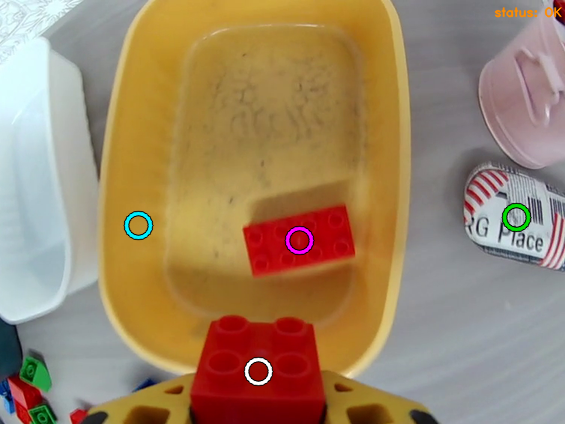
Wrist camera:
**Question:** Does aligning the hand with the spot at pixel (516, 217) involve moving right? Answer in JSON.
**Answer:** {"result": true}

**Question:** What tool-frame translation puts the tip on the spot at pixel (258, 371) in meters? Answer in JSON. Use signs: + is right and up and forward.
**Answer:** {"right_m": -0.004, "up_m": 0.022, "forward_m": -0.010}

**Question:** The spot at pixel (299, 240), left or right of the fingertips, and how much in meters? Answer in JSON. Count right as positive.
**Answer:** {"right_m": 0.018}

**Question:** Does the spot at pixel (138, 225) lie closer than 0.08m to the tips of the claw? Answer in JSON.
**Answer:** {"result": false}

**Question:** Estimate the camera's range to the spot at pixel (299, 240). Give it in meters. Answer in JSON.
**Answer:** {"result_m": 0.177}

